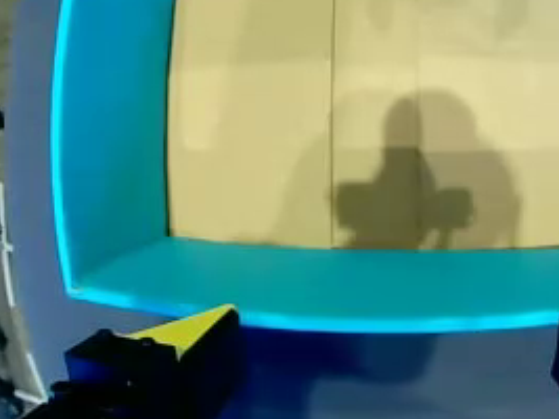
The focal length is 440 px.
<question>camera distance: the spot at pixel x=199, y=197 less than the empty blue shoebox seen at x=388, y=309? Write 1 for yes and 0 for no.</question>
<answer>0</answer>
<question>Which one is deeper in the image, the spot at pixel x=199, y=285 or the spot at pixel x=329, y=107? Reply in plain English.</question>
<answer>The spot at pixel x=329, y=107, by depth.</answer>
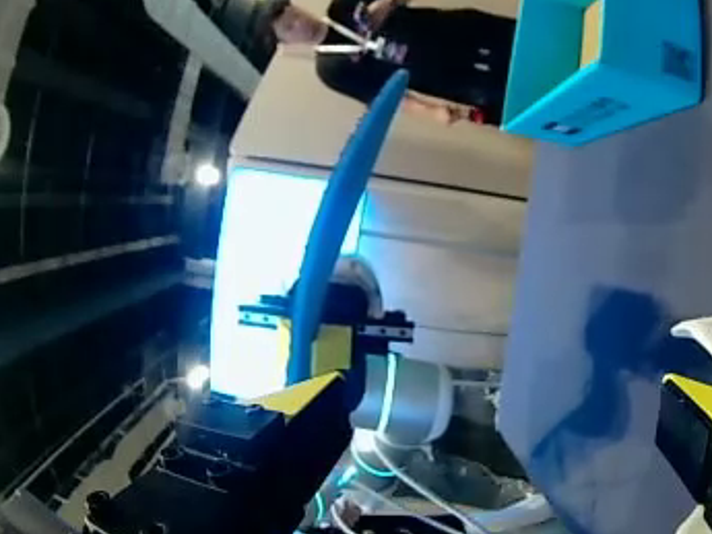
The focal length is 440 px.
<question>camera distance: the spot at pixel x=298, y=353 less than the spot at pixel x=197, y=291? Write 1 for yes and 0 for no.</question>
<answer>1</answer>
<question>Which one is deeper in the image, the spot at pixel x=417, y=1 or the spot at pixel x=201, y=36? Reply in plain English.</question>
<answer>The spot at pixel x=201, y=36, by depth.</answer>
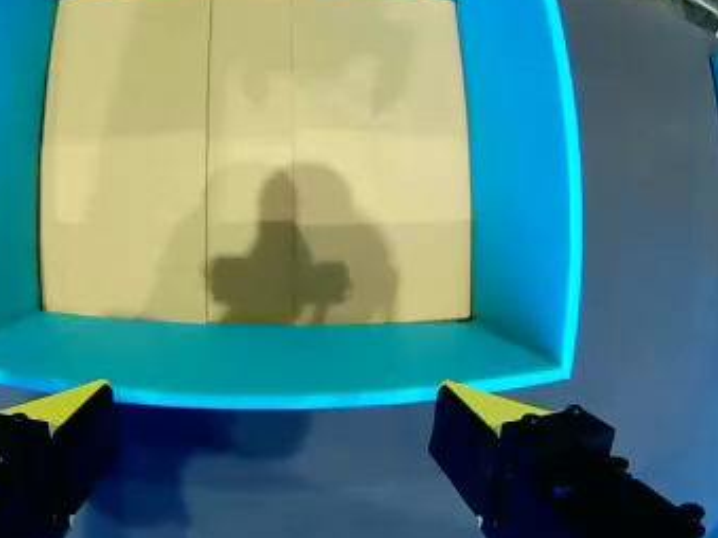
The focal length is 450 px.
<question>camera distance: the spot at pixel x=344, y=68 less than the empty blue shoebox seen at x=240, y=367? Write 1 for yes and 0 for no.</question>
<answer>0</answer>
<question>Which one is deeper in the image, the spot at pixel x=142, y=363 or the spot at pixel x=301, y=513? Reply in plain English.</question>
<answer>The spot at pixel x=301, y=513, by depth.</answer>
